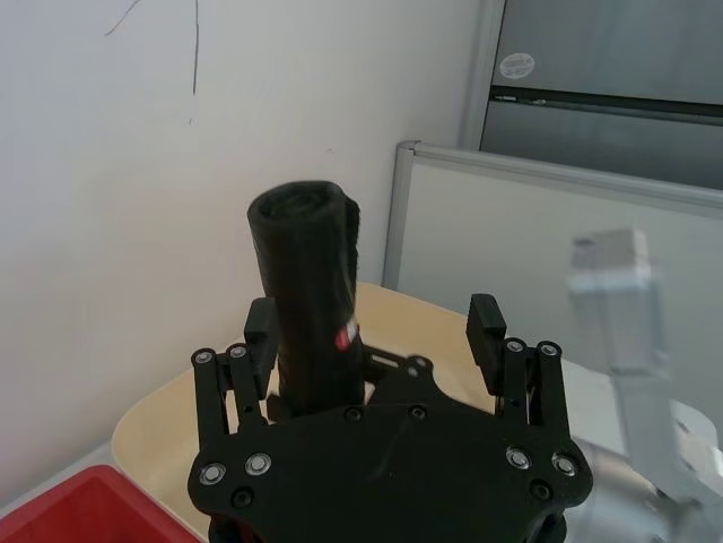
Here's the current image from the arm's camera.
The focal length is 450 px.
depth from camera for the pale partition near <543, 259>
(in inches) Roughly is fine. 28in
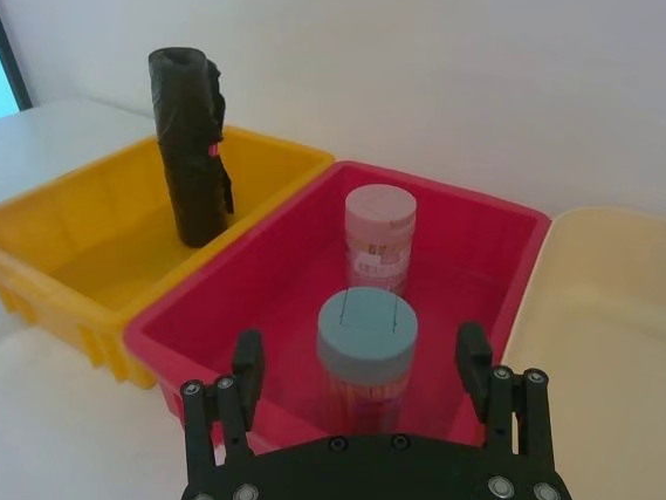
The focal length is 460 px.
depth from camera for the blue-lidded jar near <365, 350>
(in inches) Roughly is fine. 8in
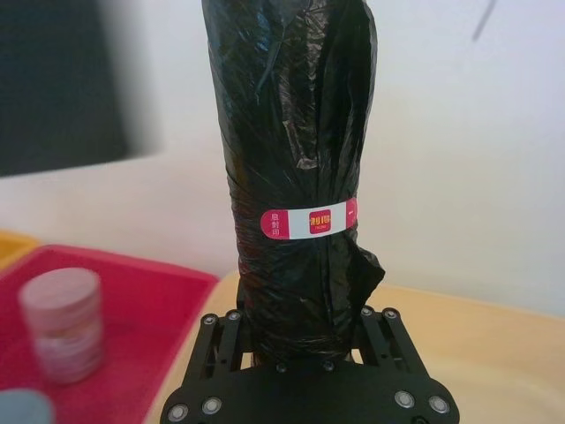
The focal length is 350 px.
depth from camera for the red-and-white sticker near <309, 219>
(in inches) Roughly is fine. 4in
